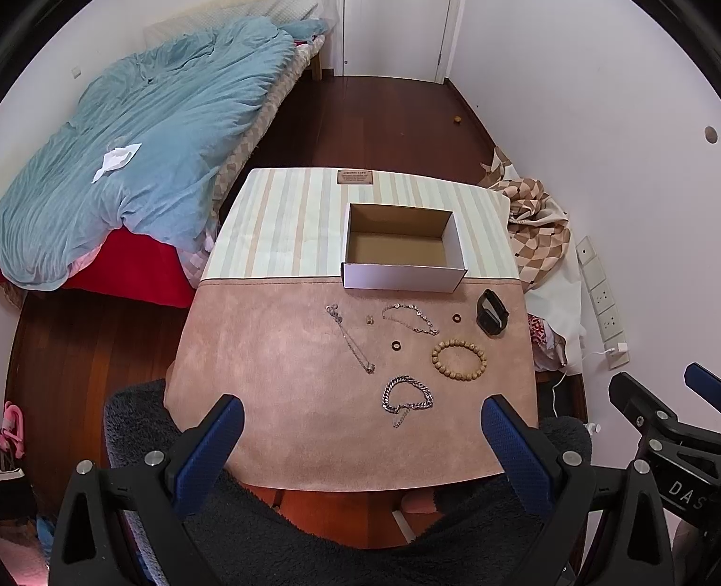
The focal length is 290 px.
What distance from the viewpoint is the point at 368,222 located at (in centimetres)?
48.8

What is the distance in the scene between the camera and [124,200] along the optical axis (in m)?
0.39

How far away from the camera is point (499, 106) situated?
48.82 inches

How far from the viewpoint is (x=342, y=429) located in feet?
1.17

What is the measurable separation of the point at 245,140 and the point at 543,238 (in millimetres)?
967

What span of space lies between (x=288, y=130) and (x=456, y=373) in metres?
1.62

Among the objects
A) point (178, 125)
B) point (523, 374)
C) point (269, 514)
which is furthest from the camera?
point (178, 125)

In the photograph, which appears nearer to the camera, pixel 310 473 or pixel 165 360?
pixel 310 473

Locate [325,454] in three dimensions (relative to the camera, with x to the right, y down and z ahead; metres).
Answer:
(-0.047, 0.211, 0.337)

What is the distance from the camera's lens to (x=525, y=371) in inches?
15.71

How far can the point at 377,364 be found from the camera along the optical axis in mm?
401

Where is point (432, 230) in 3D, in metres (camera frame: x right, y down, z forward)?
(0.128, -0.112, 0.499)

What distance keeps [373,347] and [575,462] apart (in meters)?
0.36

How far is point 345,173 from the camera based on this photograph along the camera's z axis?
595mm

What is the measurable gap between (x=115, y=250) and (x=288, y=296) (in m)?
0.50

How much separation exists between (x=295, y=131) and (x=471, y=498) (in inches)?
69.41

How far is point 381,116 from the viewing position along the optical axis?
1578 mm

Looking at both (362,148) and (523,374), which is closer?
(523,374)

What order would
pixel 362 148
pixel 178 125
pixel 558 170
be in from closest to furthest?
pixel 178 125 < pixel 558 170 < pixel 362 148

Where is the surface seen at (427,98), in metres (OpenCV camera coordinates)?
(0.496, -1.470, 1.785)

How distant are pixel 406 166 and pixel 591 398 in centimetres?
126.8

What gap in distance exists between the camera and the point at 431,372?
0.40 meters

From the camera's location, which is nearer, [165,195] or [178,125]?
[165,195]
